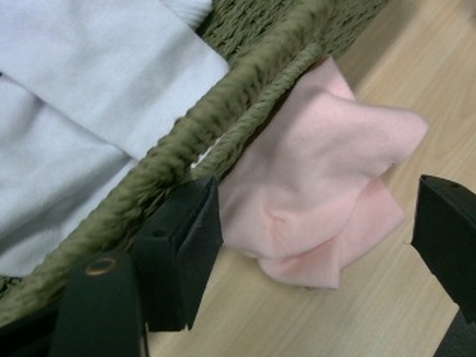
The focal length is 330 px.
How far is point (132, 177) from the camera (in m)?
0.075
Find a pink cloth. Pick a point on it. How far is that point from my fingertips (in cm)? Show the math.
Where the fingertips would meet: pixel (314, 198), depth: about 11.4 cm
Pink cloth: pixel (310, 209), depth: about 18.1 cm
Ahead = object depth - fingertip depth = 18.1 - 11.4 = 6.7 cm
Right of the fingertips: about 0.3 cm
Down from the fingertips: about 1.0 cm
Distance = sqrt(ahead^2 + right^2 + down^2) = sqrt(6.7^2 + 0.3^2 + 1.0^2) = 6.8 cm
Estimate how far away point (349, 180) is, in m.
0.185
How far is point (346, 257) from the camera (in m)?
0.203
